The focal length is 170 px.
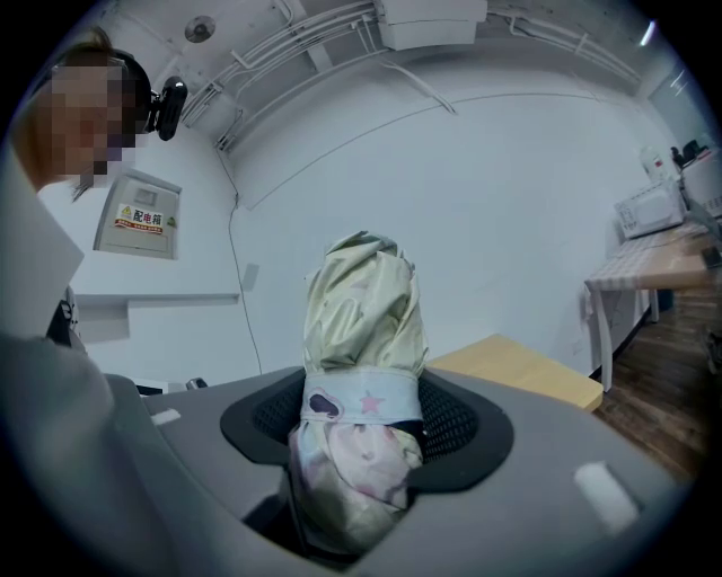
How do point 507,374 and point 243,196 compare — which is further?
point 243,196

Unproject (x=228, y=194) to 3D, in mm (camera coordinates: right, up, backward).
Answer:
(-1083, 731, -1062)

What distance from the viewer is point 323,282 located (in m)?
0.095

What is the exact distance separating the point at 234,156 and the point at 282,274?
1.385 m

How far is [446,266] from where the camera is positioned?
0.757 m

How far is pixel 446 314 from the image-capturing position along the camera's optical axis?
2.459 feet

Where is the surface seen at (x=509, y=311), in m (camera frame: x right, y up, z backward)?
(0.703, -0.129, -0.663)

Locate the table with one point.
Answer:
[519,363]

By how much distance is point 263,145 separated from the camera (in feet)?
3.573

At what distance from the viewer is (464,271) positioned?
2.403ft

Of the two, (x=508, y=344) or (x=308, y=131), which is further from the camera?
(x=308, y=131)

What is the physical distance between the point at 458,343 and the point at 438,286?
29.0 cm

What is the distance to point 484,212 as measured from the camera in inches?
27.73

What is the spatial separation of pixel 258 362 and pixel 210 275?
60.9 cm

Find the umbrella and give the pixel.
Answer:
[363, 304]

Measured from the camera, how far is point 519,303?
64.9 centimetres

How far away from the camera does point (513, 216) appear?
65.9cm

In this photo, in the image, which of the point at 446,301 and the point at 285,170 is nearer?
the point at 446,301

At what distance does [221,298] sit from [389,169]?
124.1cm
